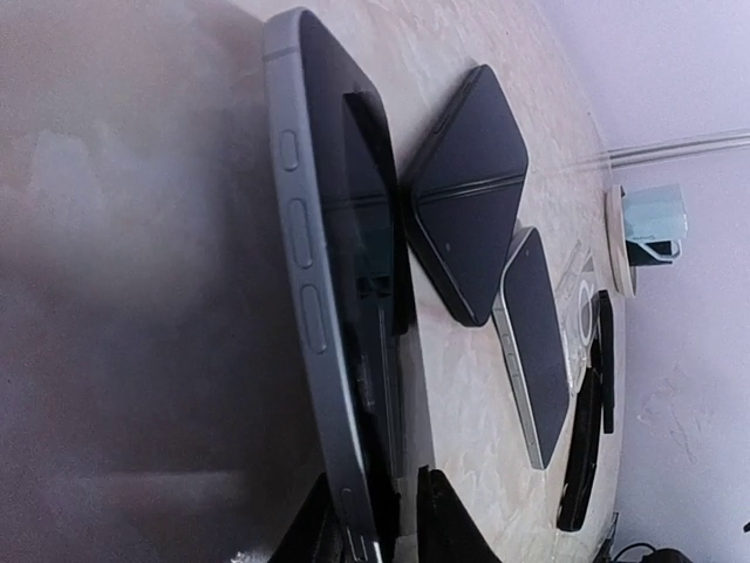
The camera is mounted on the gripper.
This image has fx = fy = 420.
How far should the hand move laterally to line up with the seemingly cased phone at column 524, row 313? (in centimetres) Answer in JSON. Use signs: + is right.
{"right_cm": 7.6}

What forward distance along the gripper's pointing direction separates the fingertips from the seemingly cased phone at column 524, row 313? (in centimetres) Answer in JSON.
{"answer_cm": 11.5}

